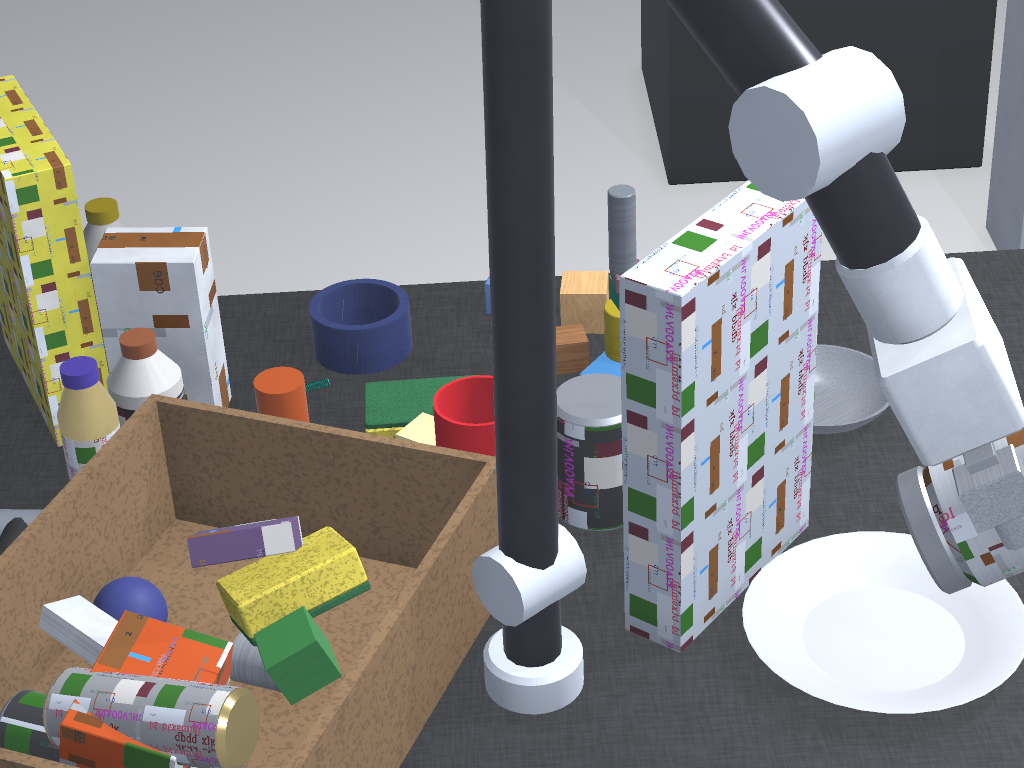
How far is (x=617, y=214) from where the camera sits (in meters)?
1.717

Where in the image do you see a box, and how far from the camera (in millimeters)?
[42, 257], 1677 millimeters

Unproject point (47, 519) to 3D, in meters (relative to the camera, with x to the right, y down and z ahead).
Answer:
(-0.340, 0.099, 1.482)

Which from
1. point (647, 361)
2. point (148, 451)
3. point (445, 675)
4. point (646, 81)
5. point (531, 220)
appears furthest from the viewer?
point (646, 81)

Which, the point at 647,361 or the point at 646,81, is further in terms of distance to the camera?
the point at 646,81

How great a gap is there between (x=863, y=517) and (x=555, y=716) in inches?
13.32

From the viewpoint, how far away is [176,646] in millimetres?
1339

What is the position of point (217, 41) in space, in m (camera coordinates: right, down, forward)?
(-0.586, -0.682, 4.028)

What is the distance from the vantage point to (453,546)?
1451 mm

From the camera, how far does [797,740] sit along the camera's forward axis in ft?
4.673

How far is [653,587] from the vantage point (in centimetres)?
149.1

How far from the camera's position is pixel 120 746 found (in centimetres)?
127.6

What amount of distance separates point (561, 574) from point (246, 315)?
64.2cm

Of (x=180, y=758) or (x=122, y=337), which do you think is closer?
(x=180, y=758)

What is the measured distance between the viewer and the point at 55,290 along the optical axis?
1.697 meters

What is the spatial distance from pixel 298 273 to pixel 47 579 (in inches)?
69.43

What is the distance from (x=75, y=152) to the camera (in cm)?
363.4

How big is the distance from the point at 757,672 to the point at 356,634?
304 mm
